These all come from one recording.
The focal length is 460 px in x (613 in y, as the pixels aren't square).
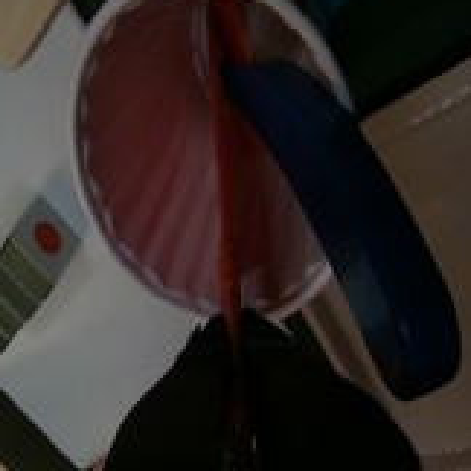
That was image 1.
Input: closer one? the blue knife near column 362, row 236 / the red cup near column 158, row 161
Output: The blue knife.
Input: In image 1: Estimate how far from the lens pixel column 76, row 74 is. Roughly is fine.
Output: Around 16 centimeters.
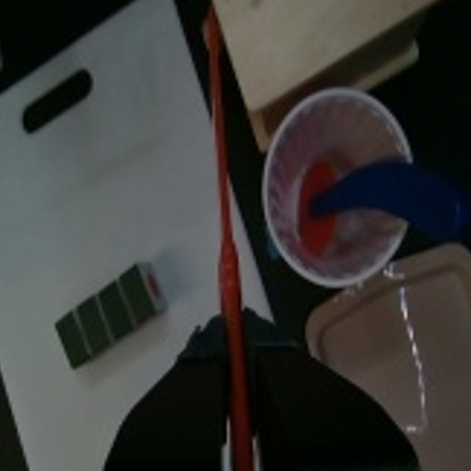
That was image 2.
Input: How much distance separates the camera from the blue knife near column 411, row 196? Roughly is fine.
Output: Around 29 centimeters.
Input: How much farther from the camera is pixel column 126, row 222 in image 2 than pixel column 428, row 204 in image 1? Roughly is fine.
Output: 18 centimeters.
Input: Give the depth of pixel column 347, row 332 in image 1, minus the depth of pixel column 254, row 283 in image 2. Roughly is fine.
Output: -11 centimeters.
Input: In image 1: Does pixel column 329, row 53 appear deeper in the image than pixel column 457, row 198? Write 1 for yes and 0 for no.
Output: 0
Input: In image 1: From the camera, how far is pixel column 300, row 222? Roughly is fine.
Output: Around 18 centimeters.
